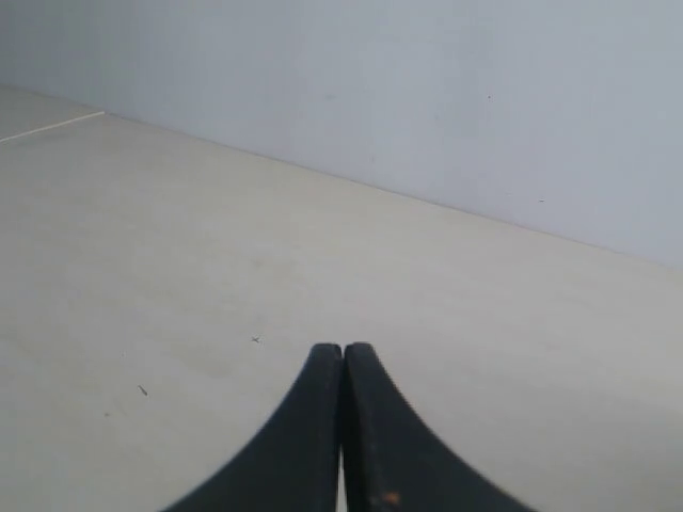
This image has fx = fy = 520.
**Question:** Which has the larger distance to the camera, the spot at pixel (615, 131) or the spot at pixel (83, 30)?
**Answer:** The spot at pixel (83, 30).

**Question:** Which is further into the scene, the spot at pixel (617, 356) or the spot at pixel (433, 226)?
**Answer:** The spot at pixel (433, 226).

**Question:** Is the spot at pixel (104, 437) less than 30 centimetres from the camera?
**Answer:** No.

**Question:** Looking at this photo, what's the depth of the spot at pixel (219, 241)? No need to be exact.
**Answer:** 65 centimetres.

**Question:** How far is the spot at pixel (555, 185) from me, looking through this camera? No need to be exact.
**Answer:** 68 centimetres.

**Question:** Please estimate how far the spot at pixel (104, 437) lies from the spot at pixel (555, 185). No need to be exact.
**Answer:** 58 centimetres.

